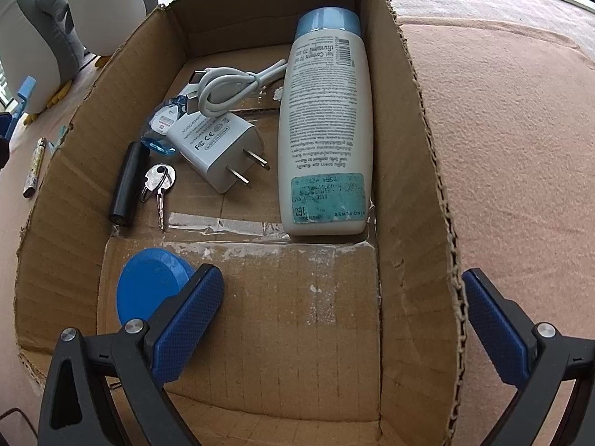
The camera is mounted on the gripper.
Which direction, right or left, is a sideways-moving arm going if it passes over the charger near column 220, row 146 before the white bottle near column 325, row 116?
Right.
Which direction, right or left from the camera's perspective, does the charger travel if someone pushes it directly away from the white bottle near column 325, row 116?
Left.
Which side edge, left or right, could the blue lid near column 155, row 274 reach only after the longer sideways trip?
Right.
Laying a cloth over one half of the frame, left or right, which half leaves the blue lid uncovered?
Right.
